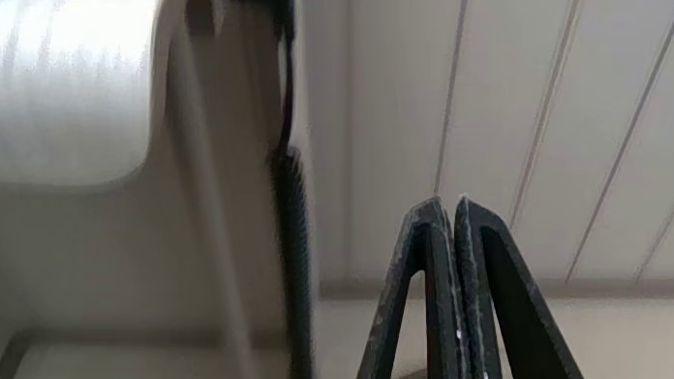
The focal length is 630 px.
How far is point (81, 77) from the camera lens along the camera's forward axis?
237 millimetres

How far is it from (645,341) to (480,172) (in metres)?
0.41

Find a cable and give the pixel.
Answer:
(287, 207)

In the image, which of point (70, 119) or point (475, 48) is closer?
point (70, 119)

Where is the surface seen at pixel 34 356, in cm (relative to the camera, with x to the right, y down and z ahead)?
(-49.3, 27.4, 104.9)

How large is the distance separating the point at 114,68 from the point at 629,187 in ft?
2.62

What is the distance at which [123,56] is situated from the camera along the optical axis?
0.784 feet

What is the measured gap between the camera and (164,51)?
0.26 m

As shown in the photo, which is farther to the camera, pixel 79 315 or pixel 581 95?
pixel 79 315

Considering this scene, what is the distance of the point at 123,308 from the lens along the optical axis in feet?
3.27

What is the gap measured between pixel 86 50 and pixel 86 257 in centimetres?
73.5

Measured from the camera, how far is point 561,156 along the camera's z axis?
2.709 ft

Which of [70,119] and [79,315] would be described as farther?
[79,315]

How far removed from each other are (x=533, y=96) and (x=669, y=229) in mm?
358

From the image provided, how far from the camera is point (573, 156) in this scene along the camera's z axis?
825 mm

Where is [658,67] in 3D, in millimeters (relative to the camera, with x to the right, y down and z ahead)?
(384, -147, 721)

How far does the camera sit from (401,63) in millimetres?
737

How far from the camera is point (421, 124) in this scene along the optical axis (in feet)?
2.63
